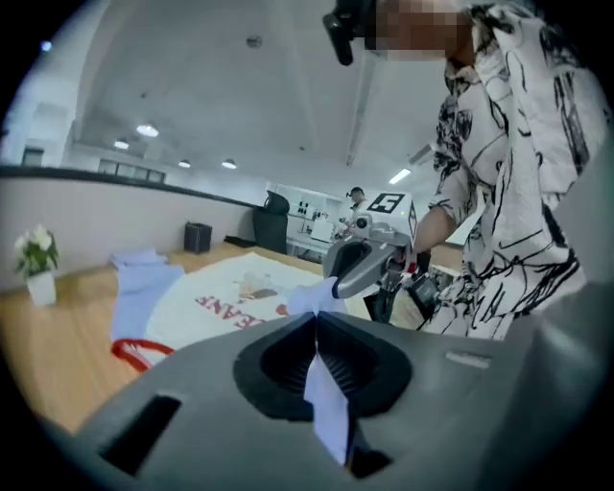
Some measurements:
Q: Say the depth of the spot at x=256, y=154.
A: 4.69 m
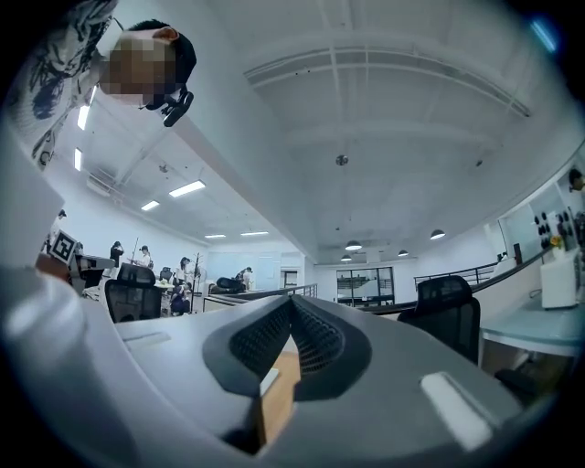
Q: Say the depth of the spot at x=397, y=184.
A: 3.13 m
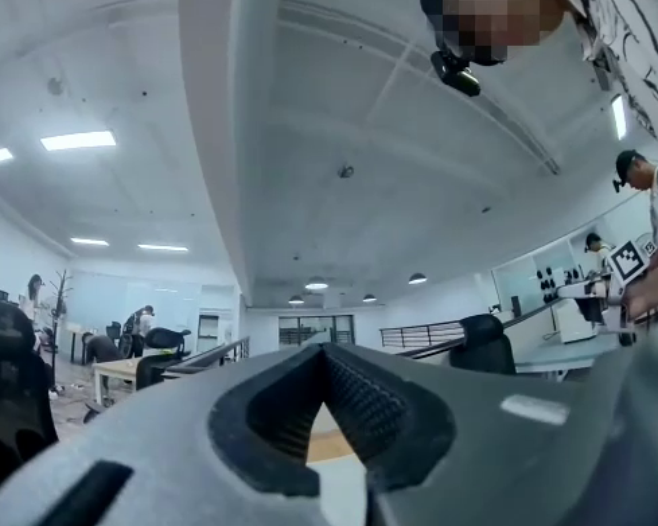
Q: Say the depth of the spot at x=291, y=136.
A: 2.43 m
